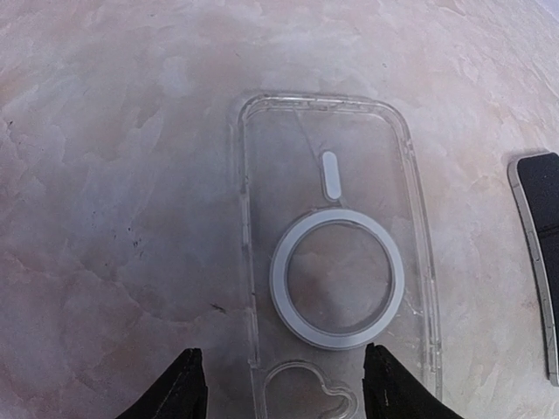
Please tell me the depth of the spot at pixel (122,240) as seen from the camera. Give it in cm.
10.8 cm

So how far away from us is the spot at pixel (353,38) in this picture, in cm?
15.0 cm

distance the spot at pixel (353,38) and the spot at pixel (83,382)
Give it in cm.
21.0 cm

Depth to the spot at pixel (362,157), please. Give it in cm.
13.1 cm

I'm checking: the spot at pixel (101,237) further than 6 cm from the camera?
yes

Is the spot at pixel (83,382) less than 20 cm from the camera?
yes

